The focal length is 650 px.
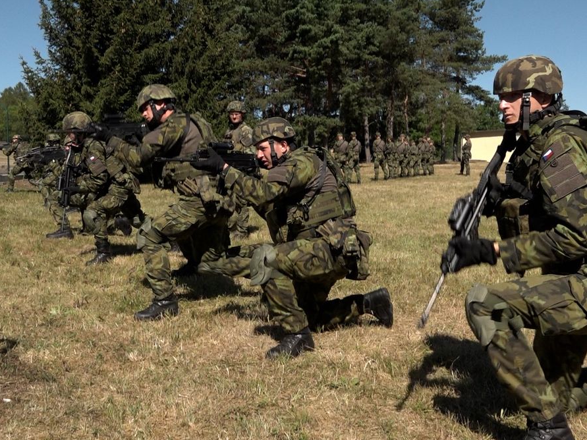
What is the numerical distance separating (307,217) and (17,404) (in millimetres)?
2514

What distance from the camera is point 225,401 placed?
4.47 metres

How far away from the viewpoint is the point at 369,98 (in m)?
41.8

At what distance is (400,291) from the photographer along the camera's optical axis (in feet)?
23.8

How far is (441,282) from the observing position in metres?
3.83

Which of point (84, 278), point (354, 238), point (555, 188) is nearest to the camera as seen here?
point (555, 188)

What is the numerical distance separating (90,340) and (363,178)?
78.0ft

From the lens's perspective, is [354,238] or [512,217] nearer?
[512,217]

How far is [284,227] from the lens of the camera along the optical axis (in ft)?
18.2

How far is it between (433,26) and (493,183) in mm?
48834

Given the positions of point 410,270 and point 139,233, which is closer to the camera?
point 139,233

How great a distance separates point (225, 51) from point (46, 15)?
6.56 m

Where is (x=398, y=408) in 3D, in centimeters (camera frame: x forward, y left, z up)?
(434, -70, -126)

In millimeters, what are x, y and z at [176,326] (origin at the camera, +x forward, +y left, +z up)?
(6076, 1091, -990)

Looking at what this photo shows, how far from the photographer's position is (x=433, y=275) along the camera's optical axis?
801cm

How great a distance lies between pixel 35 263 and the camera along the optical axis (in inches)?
359

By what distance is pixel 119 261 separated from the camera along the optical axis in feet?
30.1

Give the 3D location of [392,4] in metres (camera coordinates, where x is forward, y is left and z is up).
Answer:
(40.38, -6.12, 13.32)

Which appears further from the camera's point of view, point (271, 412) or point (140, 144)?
point (140, 144)

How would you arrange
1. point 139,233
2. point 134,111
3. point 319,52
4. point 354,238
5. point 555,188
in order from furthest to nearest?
1. point 319,52
2. point 134,111
3. point 139,233
4. point 354,238
5. point 555,188

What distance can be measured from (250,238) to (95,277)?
11.5ft

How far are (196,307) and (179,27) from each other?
22160 millimetres

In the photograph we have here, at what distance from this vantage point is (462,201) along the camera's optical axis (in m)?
3.79
